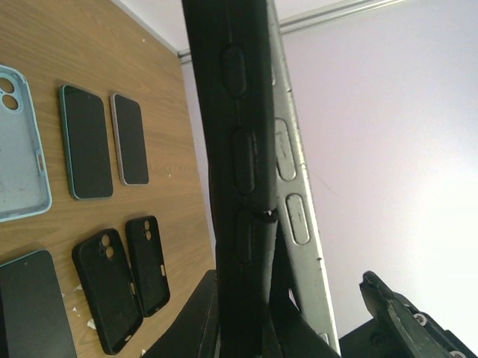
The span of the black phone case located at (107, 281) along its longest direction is 6.0 inches.
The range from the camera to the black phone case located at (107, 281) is 14.9 inches.
